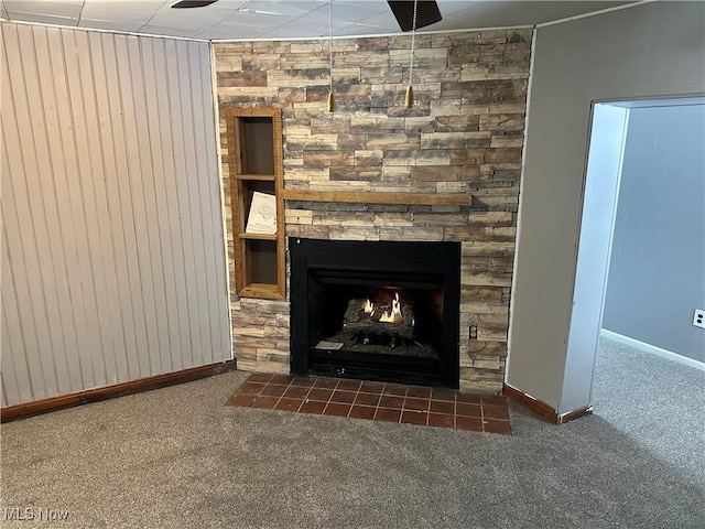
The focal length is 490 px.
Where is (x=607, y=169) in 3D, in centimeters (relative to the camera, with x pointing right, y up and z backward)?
(128, 48, -245)

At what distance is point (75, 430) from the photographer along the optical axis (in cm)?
263

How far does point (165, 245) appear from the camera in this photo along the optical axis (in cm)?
298

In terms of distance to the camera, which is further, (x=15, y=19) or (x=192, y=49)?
(x=192, y=49)

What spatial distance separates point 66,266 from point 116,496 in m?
1.30

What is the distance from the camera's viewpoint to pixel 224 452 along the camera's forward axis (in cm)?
244

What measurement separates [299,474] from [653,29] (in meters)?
2.50

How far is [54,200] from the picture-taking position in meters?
2.65

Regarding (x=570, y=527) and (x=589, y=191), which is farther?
(x=589, y=191)

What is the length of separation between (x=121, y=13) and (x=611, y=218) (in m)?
2.63

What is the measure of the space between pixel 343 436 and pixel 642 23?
2382 mm

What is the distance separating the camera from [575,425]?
267cm

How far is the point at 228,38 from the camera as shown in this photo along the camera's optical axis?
2.81 m

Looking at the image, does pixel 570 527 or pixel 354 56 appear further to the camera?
pixel 354 56

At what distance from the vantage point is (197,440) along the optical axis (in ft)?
8.35

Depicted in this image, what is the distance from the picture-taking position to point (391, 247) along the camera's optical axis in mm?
2947

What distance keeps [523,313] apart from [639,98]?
1.25 metres

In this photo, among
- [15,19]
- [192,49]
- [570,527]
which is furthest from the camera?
[192,49]

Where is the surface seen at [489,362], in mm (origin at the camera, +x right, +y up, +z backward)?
(838, -596, -2982)

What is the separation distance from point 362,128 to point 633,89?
53.7 inches

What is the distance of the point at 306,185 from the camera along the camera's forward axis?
296 cm

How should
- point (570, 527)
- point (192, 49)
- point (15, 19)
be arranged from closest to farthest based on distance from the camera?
point (570, 527) → point (15, 19) → point (192, 49)

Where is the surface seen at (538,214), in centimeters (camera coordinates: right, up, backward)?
(101, 27, -267)
